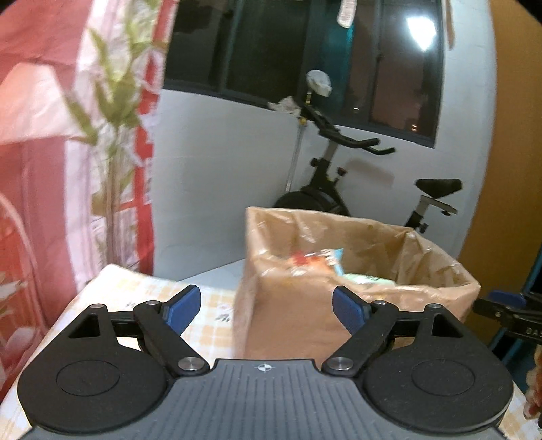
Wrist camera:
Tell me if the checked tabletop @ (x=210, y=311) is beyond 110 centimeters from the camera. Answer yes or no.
no
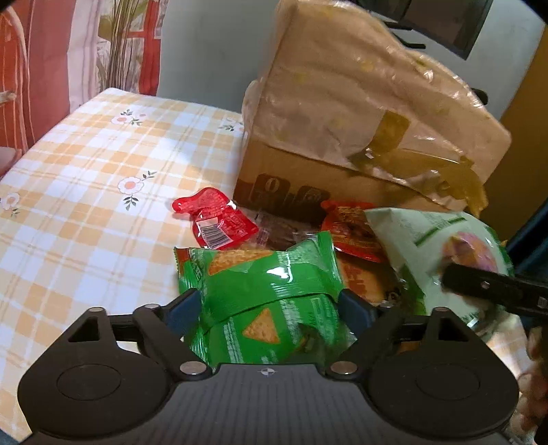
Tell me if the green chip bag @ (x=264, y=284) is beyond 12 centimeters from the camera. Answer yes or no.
yes
